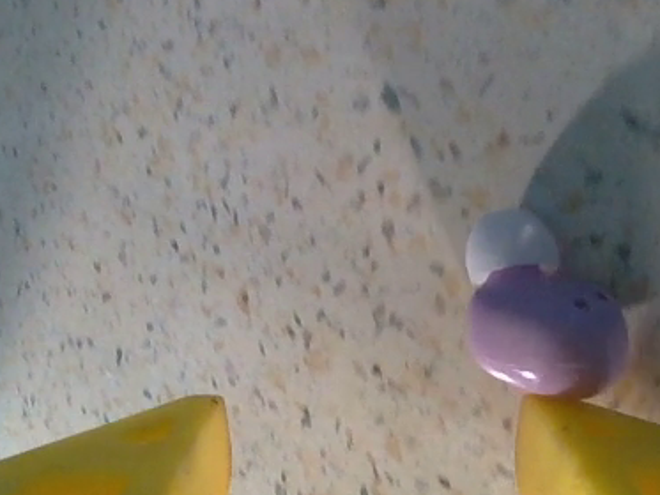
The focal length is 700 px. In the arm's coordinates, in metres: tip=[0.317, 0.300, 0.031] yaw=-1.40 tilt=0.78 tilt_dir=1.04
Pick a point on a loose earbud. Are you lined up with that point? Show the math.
Loose earbud: pixel (549, 336)
Where the gripper would land if lowered vertically: (448, 395)
Offset right in the image: about 0.023 m
Offset up in the image: about 0.014 m
Image right, in the arm's axes = (cos(yaw), sin(yaw)) = (cos(-1.40), sin(-1.40)) = (0.170, -0.985)
Image up, in the arm's axes = (-sin(yaw), cos(yaw)) = (0.985, 0.170)
Move = offset right * image right + offset up * image up = 0.023 * (0.170, -0.985) + 0.014 * (0.985, 0.170) = (0.018, -0.020) m
New position = tip + move = (0.317, 0.300) + (0.018, -0.020) = (0.335, 0.280) m
Distance to move = sqrt(0.018^2 + (-0.020)^2) = 0.027 m
Lined up (within 0.02 m)? 0.027 >= 0.02, so no
